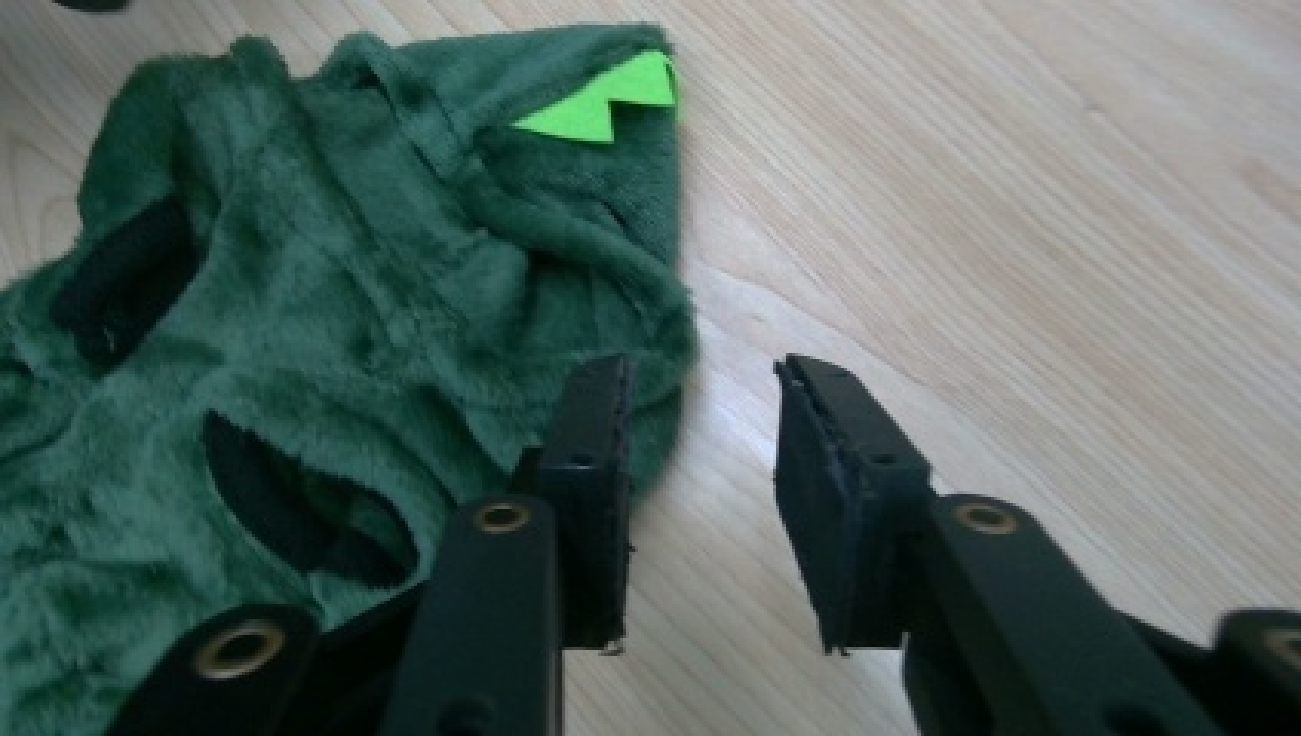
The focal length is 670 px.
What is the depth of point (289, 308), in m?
0.152
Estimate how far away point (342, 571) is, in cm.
12.4
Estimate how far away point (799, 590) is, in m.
0.141
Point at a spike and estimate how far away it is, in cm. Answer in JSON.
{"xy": [602, 99], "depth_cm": 16.6}
